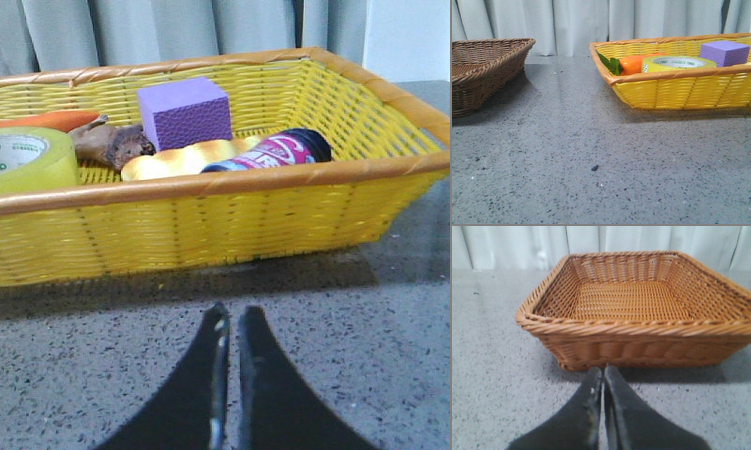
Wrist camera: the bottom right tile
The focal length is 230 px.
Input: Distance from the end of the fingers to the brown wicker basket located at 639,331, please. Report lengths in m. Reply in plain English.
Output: The fingertips are 0.080 m from the brown wicker basket located at 639,331.
